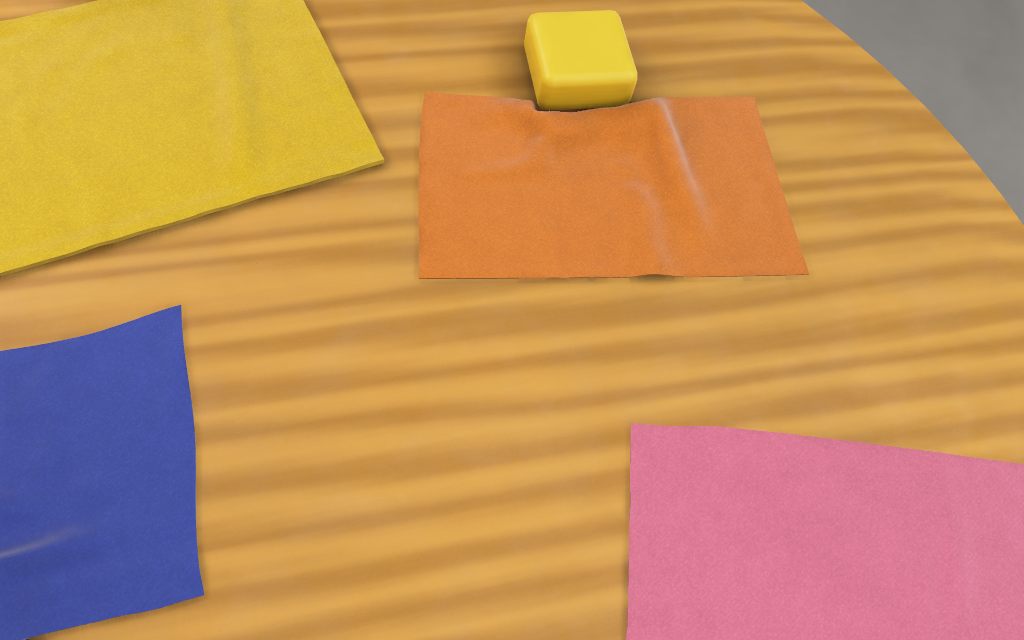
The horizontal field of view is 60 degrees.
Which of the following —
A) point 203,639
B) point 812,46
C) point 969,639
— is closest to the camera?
point 203,639

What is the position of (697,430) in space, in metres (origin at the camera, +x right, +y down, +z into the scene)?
(0.144, 0.086, 0.684)

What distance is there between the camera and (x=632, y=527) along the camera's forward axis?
64.2 centimetres

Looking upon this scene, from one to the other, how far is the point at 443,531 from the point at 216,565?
6.12 inches

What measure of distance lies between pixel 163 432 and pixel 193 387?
0.039 m

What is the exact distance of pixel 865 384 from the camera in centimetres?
72.2

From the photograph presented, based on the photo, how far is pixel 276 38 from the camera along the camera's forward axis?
32.16 inches

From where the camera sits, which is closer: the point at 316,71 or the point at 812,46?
the point at 316,71

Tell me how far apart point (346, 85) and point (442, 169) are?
0.401 ft

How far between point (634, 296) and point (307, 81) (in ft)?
1.159

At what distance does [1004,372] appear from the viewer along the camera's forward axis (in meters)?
0.743

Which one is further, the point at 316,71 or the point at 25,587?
the point at 316,71

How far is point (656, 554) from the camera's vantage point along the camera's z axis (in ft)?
2.086

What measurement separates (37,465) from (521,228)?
0.408 meters

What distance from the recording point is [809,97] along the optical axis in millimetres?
865

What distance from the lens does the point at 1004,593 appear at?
652 mm

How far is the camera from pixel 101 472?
617 mm

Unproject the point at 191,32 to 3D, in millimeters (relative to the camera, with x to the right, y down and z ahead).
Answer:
(-294, -263, 808)

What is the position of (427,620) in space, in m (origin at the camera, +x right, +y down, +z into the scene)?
(-0.057, 0.204, 0.598)

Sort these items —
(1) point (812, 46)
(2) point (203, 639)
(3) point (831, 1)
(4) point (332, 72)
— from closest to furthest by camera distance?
(2) point (203, 639) < (4) point (332, 72) < (1) point (812, 46) < (3) point (831, 1)

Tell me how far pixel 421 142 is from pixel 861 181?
0.409 meters

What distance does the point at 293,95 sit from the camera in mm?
787

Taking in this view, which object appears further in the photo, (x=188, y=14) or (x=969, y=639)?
(x=188, y=14)
